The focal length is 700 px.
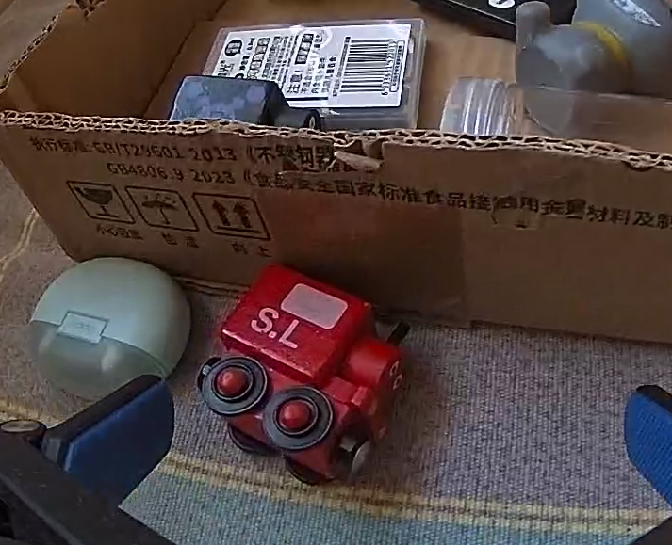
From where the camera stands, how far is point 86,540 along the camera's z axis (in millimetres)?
67

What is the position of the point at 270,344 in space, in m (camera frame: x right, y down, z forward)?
(-0.018, 0.020, 0.193)

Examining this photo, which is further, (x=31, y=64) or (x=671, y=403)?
(x=31, y=64)

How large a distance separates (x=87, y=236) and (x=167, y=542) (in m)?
0.185

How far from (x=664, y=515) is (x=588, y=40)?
0.477 feet

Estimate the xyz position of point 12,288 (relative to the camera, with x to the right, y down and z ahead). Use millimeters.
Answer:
(-130, 8, 260)

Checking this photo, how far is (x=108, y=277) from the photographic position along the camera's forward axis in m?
0.229

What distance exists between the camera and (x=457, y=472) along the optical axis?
189 millimetres

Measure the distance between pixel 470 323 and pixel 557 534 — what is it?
0.072 metres

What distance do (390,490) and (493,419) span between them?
0.036m

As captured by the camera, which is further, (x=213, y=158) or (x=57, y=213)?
(x=57, y=213)

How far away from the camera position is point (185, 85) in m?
0.228

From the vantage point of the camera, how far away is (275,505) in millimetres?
194

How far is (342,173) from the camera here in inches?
6.69

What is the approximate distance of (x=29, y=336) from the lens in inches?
8.84

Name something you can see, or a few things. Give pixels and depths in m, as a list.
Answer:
- cardboard box (519,257): 0.176 m
- grey toy animal (614,40): 0.206 m
- labelled flat case (321,59): 0.259 m
- pale green oval case (109,325): 0.215 m
- red toy train (301,379): 0.187 m

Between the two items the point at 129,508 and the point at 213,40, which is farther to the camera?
the point at 213,40

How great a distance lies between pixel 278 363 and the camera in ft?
0.623
